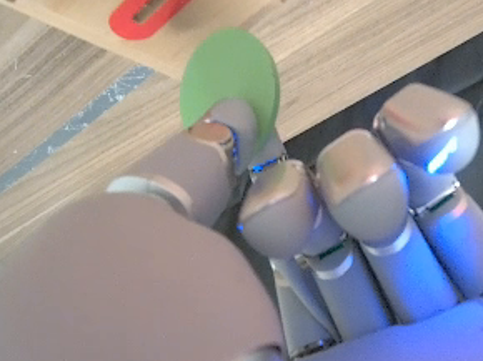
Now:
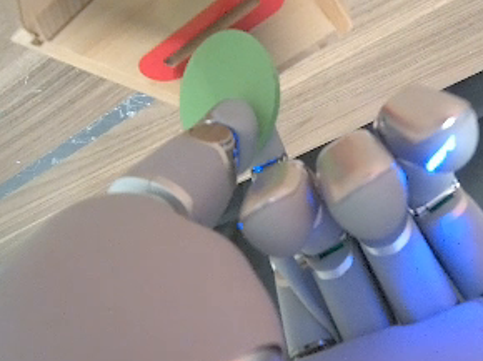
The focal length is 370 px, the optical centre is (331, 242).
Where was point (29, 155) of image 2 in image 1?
[25, 144]
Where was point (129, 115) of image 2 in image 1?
[118, 99]
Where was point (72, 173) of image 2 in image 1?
[68, 163]
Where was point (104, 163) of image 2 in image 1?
[97, 152]
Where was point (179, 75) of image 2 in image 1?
[150, 33]
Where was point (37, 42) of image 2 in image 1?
out of view
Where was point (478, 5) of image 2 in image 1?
out of view
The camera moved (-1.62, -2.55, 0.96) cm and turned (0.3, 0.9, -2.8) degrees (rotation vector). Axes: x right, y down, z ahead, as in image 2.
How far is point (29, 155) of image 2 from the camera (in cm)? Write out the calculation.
In image 1: (25, 144)
Lens distortion: small, but non-square pixels can throw off triangulation
Depth: about 35.0 cm
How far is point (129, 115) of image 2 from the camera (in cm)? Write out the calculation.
In image 1: (118, 99)
Lens distortion: small, but non-square pixels can throw off triangulation
Depth: about 33.5 cm
